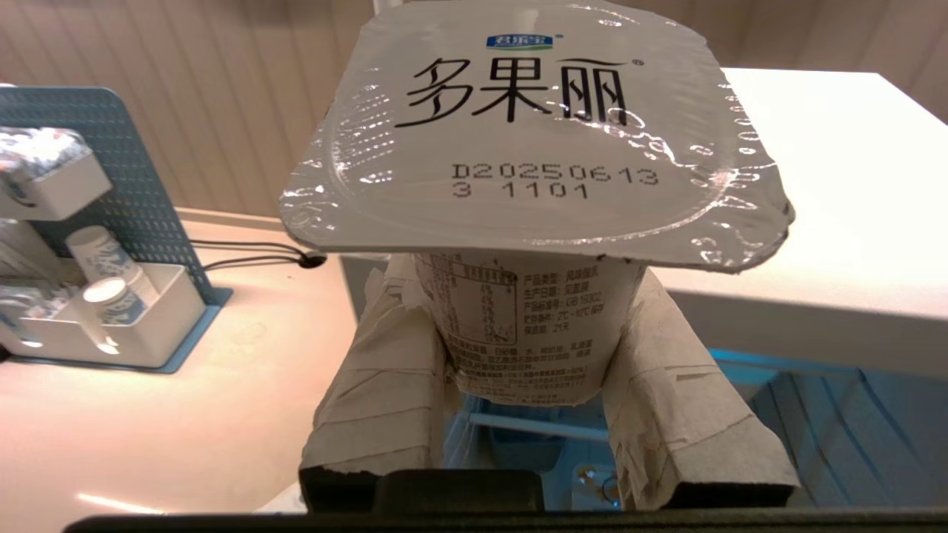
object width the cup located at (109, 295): 5.9 cm
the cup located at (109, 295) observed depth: 72.0 cm
